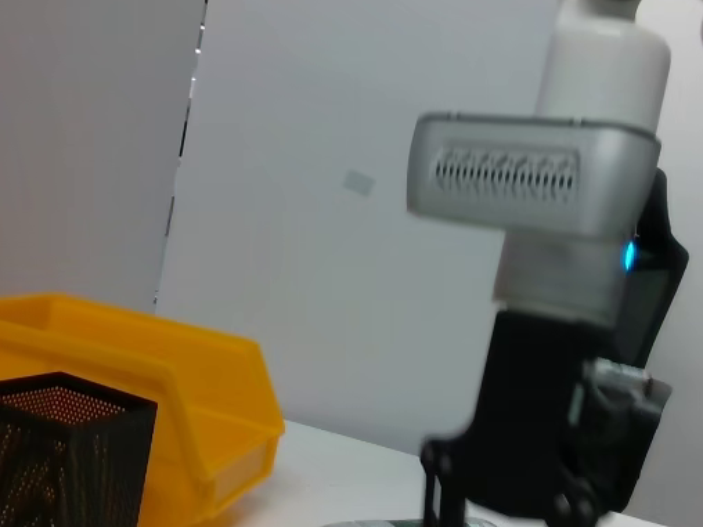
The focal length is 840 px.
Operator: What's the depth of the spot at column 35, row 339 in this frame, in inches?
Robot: 20.8
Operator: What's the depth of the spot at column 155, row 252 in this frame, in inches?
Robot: 35.2
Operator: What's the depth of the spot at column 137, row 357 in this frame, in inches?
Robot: 20.0
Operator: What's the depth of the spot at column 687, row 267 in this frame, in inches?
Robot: 93.1
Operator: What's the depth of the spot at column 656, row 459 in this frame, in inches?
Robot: 94.8
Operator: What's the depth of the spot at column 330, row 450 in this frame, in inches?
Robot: 31.6
